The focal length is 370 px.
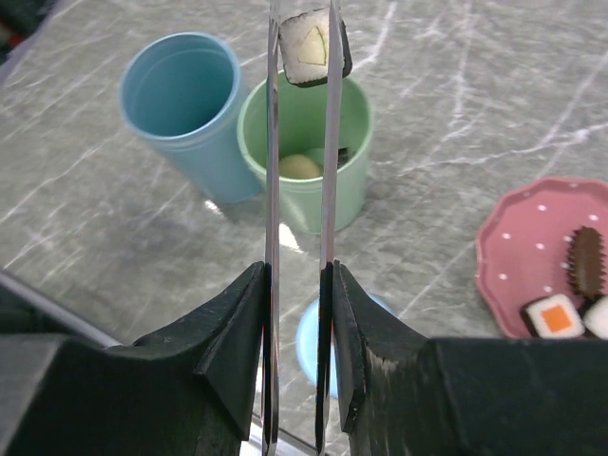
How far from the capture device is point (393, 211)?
0.425 m

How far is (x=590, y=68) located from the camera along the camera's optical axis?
1.475ft

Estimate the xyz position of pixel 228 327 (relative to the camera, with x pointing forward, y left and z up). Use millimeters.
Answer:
(85, 19, -23)

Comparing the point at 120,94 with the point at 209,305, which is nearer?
the point at 209,305

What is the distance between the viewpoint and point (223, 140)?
32.2 centimetres

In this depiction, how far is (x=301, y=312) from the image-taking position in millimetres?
405

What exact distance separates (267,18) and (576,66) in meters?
0.401

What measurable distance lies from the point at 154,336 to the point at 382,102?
17.40 inches

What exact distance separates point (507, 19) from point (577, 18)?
83 mm

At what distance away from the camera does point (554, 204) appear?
400 mm

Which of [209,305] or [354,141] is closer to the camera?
[209,305]

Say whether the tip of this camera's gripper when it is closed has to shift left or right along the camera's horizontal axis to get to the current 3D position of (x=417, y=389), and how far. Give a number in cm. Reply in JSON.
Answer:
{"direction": "right", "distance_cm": 1.6}

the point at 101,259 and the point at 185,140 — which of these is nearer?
the point at 185,140

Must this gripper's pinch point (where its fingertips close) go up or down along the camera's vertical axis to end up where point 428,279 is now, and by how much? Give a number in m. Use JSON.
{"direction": "down", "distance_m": 0.040}

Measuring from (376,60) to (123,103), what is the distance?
314 mm

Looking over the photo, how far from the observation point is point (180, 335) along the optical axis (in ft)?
0.255

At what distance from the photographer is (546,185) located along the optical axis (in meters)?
0.399

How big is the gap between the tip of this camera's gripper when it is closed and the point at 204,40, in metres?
0.272

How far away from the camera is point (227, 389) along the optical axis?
81mm

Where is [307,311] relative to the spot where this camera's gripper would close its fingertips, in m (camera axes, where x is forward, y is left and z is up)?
(0.254, -0.001, -0.073)

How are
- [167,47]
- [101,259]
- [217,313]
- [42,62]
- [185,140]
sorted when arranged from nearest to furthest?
1. [217,313]
2. [185,140]
3. [167,47]
4. [101,259]
5. [42,62]

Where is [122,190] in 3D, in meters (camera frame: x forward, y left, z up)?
(0.465, 0.237, 0.044)

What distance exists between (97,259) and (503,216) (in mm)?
468

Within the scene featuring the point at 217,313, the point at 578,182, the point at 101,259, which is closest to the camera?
the point at 217,313

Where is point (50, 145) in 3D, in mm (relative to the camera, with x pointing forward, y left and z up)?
(493, 348, 107)

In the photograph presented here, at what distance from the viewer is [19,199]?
476mm

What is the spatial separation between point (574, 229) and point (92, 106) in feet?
2.001
